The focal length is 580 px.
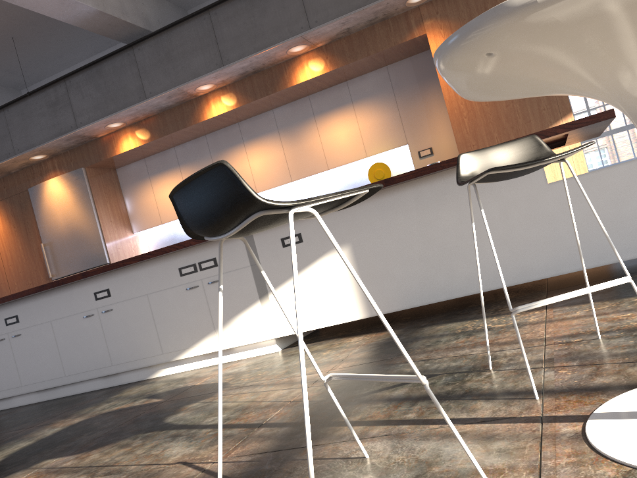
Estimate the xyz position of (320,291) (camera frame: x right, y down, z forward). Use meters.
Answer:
(0.02, 0.36, 4.05)

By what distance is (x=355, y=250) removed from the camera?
155 inches

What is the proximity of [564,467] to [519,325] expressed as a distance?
1672 mm

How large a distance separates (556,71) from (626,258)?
249 centimetres

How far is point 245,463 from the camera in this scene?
191 cm

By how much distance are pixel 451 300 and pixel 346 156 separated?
274 centimetres

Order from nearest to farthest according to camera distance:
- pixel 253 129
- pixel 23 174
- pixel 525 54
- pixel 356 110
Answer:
pixel 525 54
pixel 356 110
pixel 253 129
pixel 23 174

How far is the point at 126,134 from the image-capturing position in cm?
715

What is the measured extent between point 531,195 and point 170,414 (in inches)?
94.8

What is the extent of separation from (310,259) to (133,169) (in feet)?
15.0

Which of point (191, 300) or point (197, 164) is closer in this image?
point (191, 300)

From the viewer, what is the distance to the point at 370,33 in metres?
5.94

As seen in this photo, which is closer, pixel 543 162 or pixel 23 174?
pixel 543 162

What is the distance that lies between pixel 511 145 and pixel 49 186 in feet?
22.3

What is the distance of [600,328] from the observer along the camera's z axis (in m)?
2.37

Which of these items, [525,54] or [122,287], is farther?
[122,287]

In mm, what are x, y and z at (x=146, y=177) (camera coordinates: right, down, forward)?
(-2255, -805, 7740)

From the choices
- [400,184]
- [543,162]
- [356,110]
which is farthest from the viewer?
[356,110]

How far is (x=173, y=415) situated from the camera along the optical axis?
2998 mm

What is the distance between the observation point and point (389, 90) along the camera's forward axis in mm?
6455

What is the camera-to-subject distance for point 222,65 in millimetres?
6035

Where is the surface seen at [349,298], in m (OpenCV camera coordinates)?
(0.21, 0.41, 3.97)

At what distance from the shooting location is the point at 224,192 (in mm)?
1187
